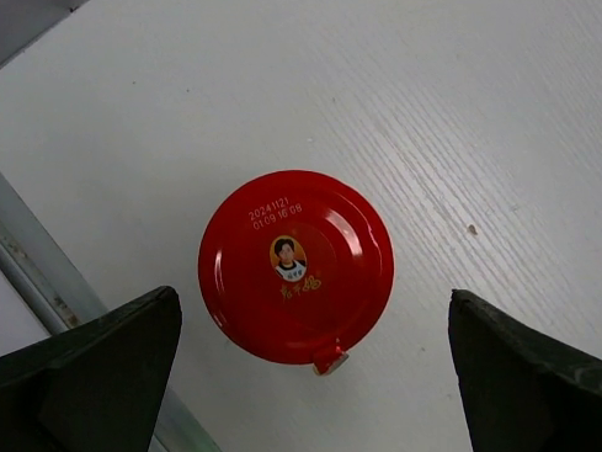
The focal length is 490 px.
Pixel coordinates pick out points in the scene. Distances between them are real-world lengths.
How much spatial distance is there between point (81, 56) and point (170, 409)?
0.221 meters

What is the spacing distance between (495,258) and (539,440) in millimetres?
224

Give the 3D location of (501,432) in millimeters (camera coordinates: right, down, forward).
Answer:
(43, 44, 99)

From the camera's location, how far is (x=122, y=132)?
0.298 metres

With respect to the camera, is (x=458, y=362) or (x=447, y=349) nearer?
(x=458, y=362)

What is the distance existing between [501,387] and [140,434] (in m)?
0.087

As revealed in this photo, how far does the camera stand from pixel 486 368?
10.9 centimetres

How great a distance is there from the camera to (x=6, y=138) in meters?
0.300

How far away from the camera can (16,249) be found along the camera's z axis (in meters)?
0.306

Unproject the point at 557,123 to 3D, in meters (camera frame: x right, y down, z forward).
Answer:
(0.157, -0.063, 0.289)

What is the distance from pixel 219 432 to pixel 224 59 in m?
0.226

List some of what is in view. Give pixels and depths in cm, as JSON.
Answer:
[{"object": "metal rail", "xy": [6, 234], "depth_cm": 30.6}, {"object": "round red-capped dark jar", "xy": [296, 267], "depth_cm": 15.9}]

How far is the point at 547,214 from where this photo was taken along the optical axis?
28.9 centimetres

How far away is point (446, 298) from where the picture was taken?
291 millimetres

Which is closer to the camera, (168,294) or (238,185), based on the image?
(168,294)

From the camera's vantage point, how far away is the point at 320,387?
0.293 metres

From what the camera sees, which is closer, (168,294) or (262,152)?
(168,294)

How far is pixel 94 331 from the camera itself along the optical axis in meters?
0.105
